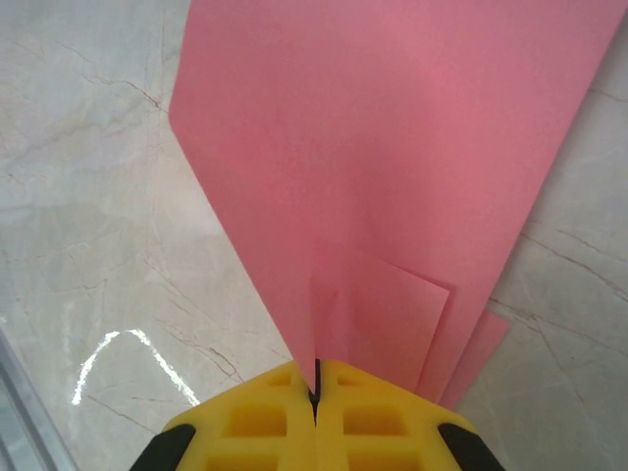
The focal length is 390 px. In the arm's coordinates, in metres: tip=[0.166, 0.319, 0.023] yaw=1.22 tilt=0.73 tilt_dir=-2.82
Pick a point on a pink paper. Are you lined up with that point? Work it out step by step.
Pink paper: at (492, 328)
Spot straight below the gripper: (340, 369)
Gap right in the picture ≈ 0.038 m
Gap up in the picture ≈ 0.013 m
Picture right, in the arm's axes = (cos(yaw), sin(yaw)) = (cos(1.22), sin(1.22)) = (0.344, 0.939)
Picture up, in the arm's axes = (-sin(yaw), cos(yaw)) = (-0.939, 0.344)
Move = gap right × picture right + gap up × picture up = 0.038 × (0.344, 0.939) + 0.013 × (-0.939, 0.344) = (0.001, 0.040) m
Target = tip + move = (0.166, 0.319) + (0.001, 0.040) = (0.167, 0.359) m
Length of the move = √(0.001² + 0.040²) = 0.040 m
Lined up (within 0.02 m)? 0.040 ≥ 0.02, so no
